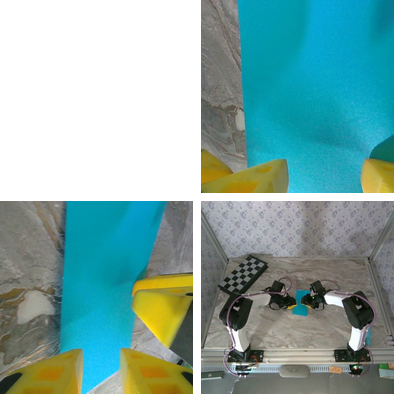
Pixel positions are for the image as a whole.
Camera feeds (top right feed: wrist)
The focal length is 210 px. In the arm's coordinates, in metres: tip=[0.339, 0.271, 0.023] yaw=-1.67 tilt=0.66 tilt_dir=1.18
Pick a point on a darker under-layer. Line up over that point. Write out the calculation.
Darker under-layer: pixel (392, 146)
Spot straight below the gripper: (339, 159)
Gap right in the picture ≈ 0.026 m
Gap up in the picture ≈ 0.016 m
Picture right, in the arm's axes = (cos(yaw), sin(yaw)) = (cos(-1.67), sin(-1.67)) = (-0.099, -0.995)
Picture up, in the arm's axes = (-sin(yaw), cos(yaw)) = (0.995, -0.099)
Move = gap right × picture right + gap up × picture up = 0.026 × (-0.099, -0.995) + 0.016 × (0.995, -0.099) = (0.013, -0.027) m
New position = tip + move = (0.339, 0.271) + (0.013, -0.027) = (0.352, 0.244) m
Length of the move = √(0.013² + (-0.027)²) = 0.030 m
Lined up to begin with (within 0.02 m)? 0.030 ≥ 0.02, so no
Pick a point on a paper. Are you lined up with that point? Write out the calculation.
Paper: pixel (326, 59)
Spot straight below the gripper: (339, 159)
Gap right in the picture ≈ -0.006 m
Gap up in the picture ≈ 0.049 m
Picture right, in the arm's axes = (cos(yaw), sin(yaw)) = (cos(-1.67), sin(-1.67)) = (-0.099, -0.995)
Picture up, in the arm's axes = (-sin(yaw), cos(yaw)) = (0.995, -0.099)
Move = gap right × picture right + gap up × picture up = -0.006 × (-0.099, -0.995) + 0.049 × (0.995, -0.099) = (0.049, 0.001) m
New position = tip + move = (0.339, 0.271) + (0.049, 0.001) = (0.388, 0.272) m
Length of the move = √(0.049² + 0.001²) = 0.049 m
Lined up (within 0.02 m)? 0.049 ≥ 0.02, so no
